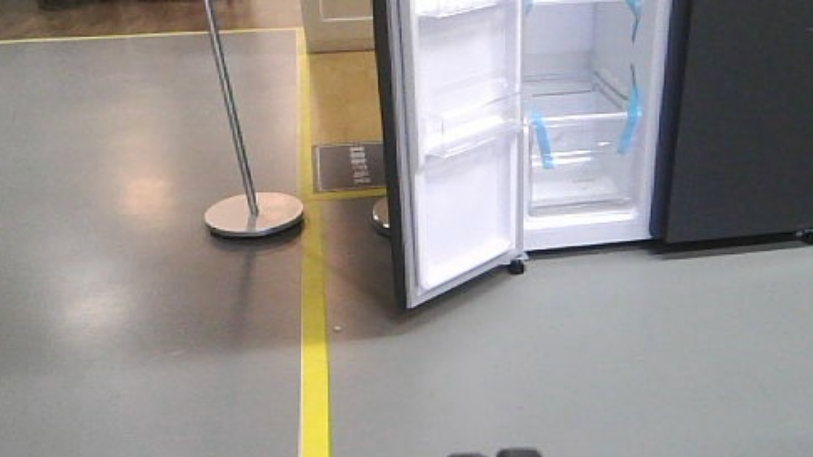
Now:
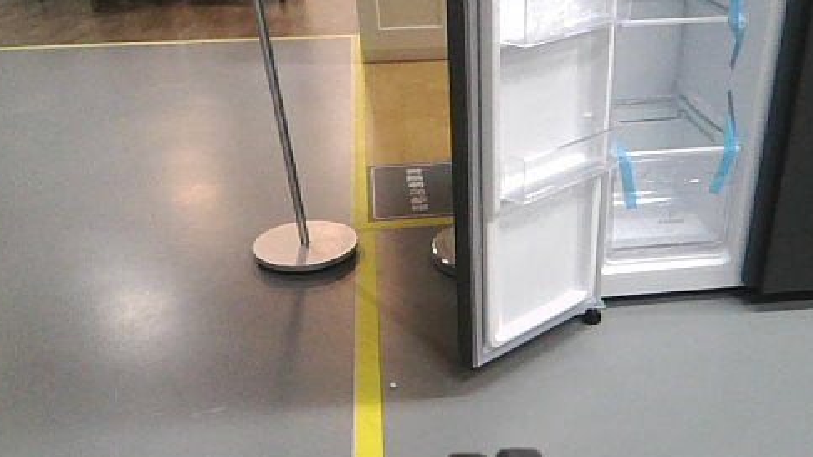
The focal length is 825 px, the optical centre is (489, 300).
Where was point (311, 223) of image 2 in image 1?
[260, 195]
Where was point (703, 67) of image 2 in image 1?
[611, 43]
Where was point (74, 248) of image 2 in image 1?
[33, 223]
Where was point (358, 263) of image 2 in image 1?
[305, 229]
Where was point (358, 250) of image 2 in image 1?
[304, 217]
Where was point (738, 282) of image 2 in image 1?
[646, 234]
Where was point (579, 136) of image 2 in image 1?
[494, 97]
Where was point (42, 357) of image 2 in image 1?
[9, 315]
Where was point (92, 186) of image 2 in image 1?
[47, 168]
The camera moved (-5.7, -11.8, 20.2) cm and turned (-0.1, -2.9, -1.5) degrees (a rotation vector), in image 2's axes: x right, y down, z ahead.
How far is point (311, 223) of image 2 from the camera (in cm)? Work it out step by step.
Match in image 1: (260, 195)
Lens distortion: small
Corrected for the turn = (260, 195) rotated by (0.1, 2.9, 1.5) degrees = (307, 190)
Parallax in y = 190 − 223 = -33 px
Pixels from centre = 190 − 300 = -110 px
Depth = (focal length × move down − pixels from centre × move ahead) ÷ parallax = (825 × (-11.8) − (-110) × 20.2) ÷ (-33) = (-9735 − (-2222)) ÷ (-33) = -7513 ÷ (-33) = 227.7 cm
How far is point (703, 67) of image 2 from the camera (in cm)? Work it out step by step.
Match in image 1: (611, 43)
Lens distortion: small
Corrected for the turn = (611, 43) rotated by (0.1, 2.9, 1.5) degrees = (661, 43)
Parallax in x = 661 − 703 = -42 px
Pixels from centre = 661 − 489 = 172 px
Depth = (focal length × move right − pixels from centre × move ahead) ÷ parallax = (825 × (-5.7) − 172 × 20.2) ÷ (-42) = (-4702.5 − 3474.4) ÷ (-42) = -8176.9 ÷ (-42) = 194.7 cm
